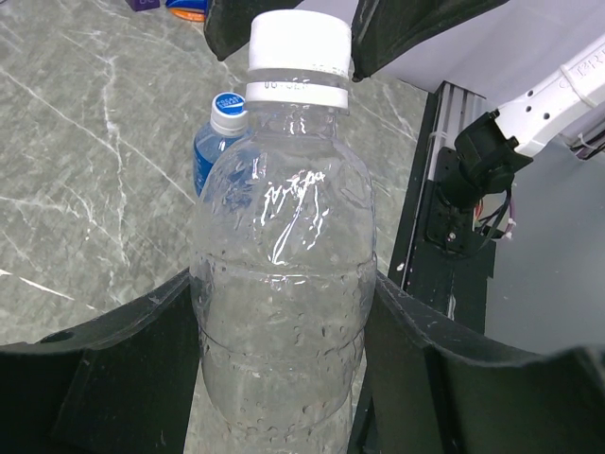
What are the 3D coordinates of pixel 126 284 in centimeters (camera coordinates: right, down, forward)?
(-19.8, 6.2, 41.7)

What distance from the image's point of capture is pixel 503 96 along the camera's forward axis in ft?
2.398

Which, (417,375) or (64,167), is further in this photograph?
(64,167)

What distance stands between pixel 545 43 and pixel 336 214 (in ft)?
2.420

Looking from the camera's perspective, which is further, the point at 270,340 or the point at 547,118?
the point at 547,118

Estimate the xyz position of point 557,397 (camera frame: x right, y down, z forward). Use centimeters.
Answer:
(2.8, 1.8, 3.9)

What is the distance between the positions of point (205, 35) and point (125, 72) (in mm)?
515

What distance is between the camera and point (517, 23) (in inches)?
24.39

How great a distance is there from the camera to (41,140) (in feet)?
1.579

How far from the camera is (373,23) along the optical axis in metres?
0.106

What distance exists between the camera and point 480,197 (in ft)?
1.773

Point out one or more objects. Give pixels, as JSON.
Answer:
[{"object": "clear bottle", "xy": [284, 284]}]

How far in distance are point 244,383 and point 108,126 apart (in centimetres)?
51.1

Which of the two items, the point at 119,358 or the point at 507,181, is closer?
the point at 119,358

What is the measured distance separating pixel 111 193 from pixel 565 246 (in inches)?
26.96

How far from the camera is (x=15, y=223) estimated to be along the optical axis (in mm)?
422

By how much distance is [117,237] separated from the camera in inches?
17.36

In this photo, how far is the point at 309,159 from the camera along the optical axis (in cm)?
10.8
